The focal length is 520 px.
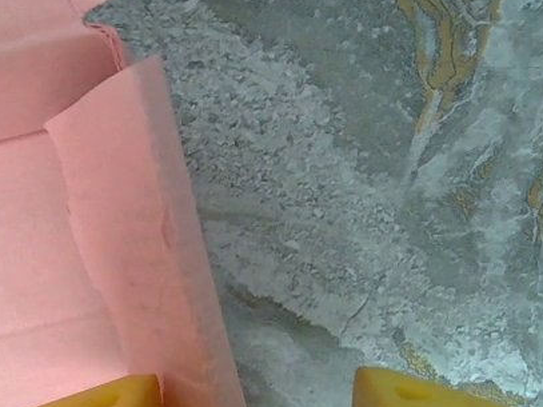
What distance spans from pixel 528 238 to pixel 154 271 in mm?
91

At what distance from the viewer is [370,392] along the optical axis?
3.27 inches

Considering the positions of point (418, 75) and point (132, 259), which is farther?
point (418, 75)

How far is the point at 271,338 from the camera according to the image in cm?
12.3

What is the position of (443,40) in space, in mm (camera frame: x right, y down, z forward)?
(39, -37, 119)

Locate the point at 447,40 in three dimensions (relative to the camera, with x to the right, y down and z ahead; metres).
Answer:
(0.040, -0.037, 0.119)

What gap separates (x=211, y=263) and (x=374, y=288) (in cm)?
3.9

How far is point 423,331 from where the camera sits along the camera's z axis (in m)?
0.126

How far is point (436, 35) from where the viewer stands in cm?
11.9

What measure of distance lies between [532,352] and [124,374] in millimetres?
99

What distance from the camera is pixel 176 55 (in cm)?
11.4

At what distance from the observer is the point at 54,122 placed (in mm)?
105

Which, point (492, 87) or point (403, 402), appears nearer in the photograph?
point (403, 402)

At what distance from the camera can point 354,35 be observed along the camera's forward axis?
117 millimetres

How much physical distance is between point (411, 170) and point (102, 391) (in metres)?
0.081

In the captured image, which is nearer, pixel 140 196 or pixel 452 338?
pixel 140 196

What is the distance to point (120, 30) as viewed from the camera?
11.2cm

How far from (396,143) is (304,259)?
1.34 inches

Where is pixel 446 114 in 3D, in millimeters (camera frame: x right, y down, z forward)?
(40, -21, 121)

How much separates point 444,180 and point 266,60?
0.050m

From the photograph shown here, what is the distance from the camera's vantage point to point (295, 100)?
118 millimetres
